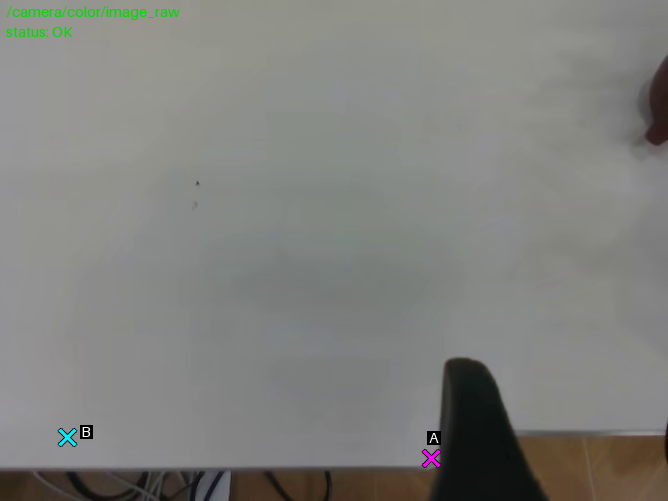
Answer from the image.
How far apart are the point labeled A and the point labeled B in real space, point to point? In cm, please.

26.5 cm.

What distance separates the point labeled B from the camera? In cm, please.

47.2 cm.

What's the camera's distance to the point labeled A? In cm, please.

46.1 cm.

